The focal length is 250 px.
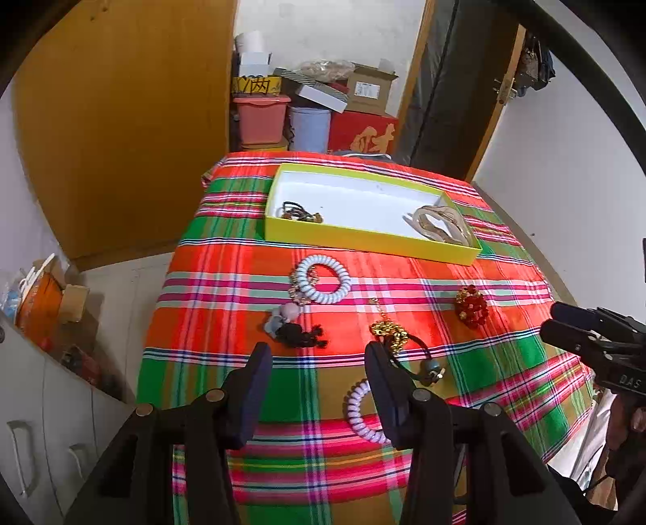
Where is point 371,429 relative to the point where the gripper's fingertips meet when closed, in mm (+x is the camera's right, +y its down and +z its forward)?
(38, 75, 28)

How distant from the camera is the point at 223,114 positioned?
1.830 feet

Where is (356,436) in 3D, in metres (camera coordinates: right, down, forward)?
(0.027, 0.114, 0.156)

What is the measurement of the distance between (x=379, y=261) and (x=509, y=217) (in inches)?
76.43

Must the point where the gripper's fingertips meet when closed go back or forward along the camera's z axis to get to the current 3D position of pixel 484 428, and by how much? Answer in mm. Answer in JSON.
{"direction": "back", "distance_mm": 76}

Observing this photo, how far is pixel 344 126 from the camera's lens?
102.7 cm

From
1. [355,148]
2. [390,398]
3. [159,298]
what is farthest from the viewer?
[355,148]

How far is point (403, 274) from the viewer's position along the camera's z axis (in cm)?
27.0

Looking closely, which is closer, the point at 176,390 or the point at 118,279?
the point at 176,390

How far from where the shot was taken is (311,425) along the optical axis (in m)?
0.159

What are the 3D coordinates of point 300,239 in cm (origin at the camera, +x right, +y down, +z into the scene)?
(-2.1, -4.7, 27.1)

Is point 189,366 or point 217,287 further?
point 217,287

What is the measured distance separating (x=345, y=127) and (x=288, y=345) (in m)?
1.171

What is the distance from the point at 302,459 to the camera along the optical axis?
0.141 m

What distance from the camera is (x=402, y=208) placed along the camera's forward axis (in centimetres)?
36.4

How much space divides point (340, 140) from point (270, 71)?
0.506 m

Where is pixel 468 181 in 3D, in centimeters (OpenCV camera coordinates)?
(82.3, -55.5, 111.3)

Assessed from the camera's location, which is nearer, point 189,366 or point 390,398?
point 390,398

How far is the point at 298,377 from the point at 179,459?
11.6cm

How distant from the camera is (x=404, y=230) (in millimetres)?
325

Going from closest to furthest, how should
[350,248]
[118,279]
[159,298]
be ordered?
1. [159,298]
2. [350,248]
3. [118,279]

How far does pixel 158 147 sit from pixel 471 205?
0.849 m

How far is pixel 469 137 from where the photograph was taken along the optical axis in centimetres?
150.8

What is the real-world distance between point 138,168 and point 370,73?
104.7 cm

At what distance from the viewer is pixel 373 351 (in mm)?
107

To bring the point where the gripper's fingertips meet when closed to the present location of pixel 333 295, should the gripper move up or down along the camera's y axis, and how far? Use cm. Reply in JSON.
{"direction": "up", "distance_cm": 2.2}

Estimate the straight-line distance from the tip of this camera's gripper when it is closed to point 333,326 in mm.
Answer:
87
